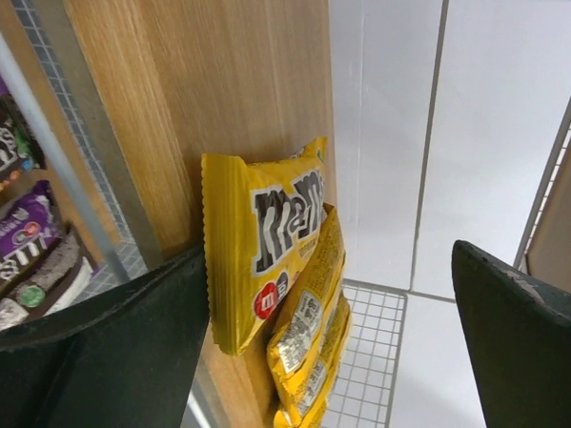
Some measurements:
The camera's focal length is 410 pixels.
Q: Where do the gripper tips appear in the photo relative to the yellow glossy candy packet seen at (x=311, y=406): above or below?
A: above
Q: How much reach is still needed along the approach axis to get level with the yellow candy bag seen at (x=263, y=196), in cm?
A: 1 cm
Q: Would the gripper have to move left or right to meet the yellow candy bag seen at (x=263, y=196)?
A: left
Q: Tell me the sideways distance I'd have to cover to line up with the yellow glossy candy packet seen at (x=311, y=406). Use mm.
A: left by 14 mm
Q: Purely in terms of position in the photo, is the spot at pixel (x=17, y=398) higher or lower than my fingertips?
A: lower
